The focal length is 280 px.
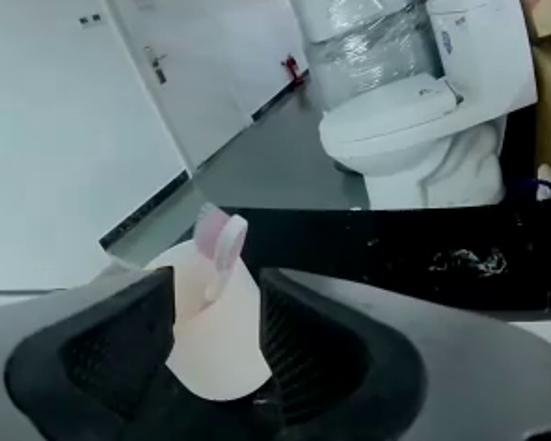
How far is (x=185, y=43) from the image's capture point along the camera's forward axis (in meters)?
2.14

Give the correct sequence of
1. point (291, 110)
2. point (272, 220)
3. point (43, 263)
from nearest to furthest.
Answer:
point (272, 220)
point (43, 263)
point (291, 110)

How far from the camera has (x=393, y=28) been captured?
3.049 ft

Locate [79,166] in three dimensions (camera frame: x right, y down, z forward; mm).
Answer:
(-1300, -294, 1576)

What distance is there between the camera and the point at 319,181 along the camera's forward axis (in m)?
1.68

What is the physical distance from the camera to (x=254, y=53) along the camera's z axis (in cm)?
297.2

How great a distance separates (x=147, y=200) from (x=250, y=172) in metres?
0.83

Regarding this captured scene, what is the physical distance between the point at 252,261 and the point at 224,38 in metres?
2.98

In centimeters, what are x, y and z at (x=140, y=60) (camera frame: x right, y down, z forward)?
(-105.7, -124.2, 180.6)

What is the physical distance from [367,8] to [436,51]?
1.062 ft

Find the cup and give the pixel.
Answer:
(207, 348)

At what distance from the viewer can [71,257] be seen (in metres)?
1.63

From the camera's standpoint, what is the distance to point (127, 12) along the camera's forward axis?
1.62 m

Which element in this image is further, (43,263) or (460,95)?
(43,263)

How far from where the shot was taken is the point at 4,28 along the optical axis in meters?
0.95

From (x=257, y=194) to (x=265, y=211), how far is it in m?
1.41

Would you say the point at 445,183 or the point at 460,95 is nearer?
the point at 460,95

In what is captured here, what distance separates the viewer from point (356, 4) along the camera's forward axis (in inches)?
35.41
